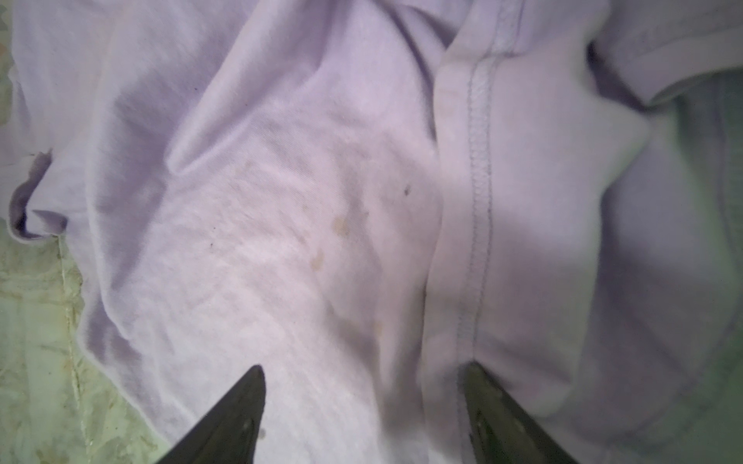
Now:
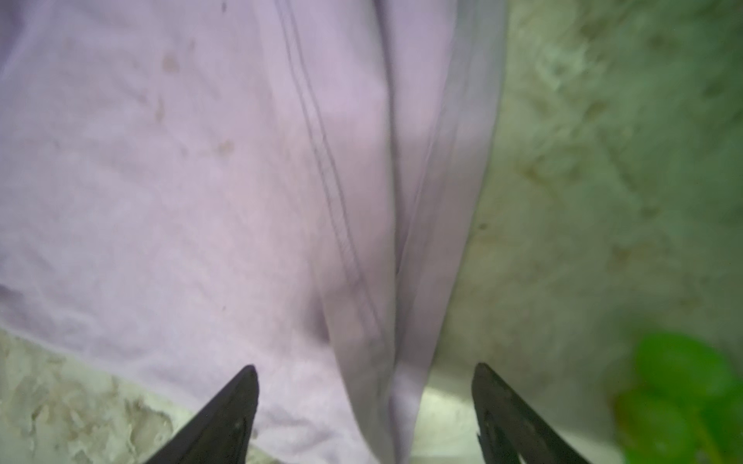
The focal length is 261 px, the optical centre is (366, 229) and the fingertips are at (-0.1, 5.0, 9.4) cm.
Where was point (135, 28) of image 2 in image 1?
[313, 177]
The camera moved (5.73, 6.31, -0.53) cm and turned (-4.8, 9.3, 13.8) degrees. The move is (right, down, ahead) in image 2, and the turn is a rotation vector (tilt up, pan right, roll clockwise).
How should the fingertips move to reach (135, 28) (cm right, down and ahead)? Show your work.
Match in image 1: (313, 177)
Lens distortion: small
With the camera's turn undone = (313, 177) rotated by (4.8, -9.3, -13.8) degrees = (251, 171)
Disparity in y = 171 - 28 = 143 px
Pixels from centre = 171 - 229 = -58 px
Depth = (focal length * move down - pixels from centre * move ahead) / disparity = (261 * 6.31 - (-58) * (-0.53)) / 143 = (1646.91 - 30.74) / 143 = 1616.17 / 143 = 11.3 cm
Right of the camera: about -10.0 cm
Down from the camera: about -8.2 cm
From the fingertips = (right, down, depth) - fingertips = (-10.0, -8.2, 11.3) - (-0.1, 5.0, 9.4) = (-9.9, -13.2, 1.9) cm
Between the fingers? no
